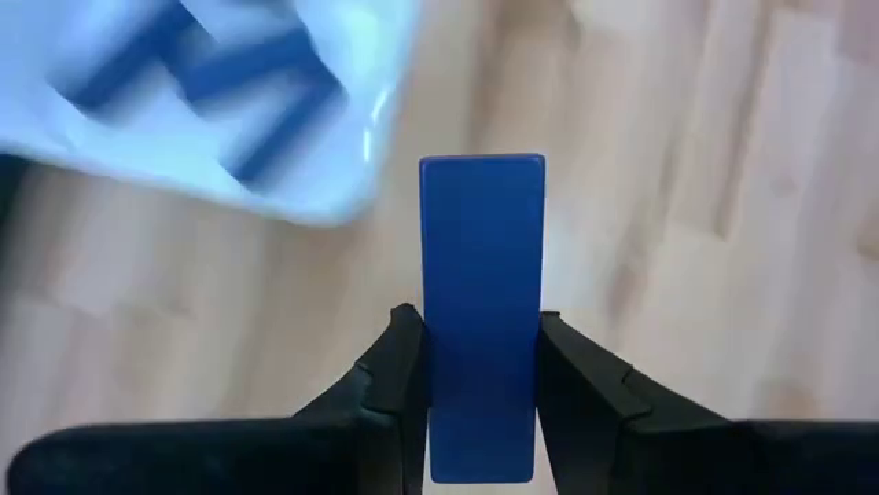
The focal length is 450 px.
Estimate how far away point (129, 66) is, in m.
0.231
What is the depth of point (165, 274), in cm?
25.0
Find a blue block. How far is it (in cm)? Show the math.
Pixel: (481, 190)
Edge pixels: (425, 318), (539, 318)
Apparent size = 539 − 425 = 114 px
True size ≈ 2.3 cm
Depth = focal length × true size / apparent size = 450 × 2.3 / 114 = 9.1 cm
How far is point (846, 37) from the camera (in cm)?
28.7
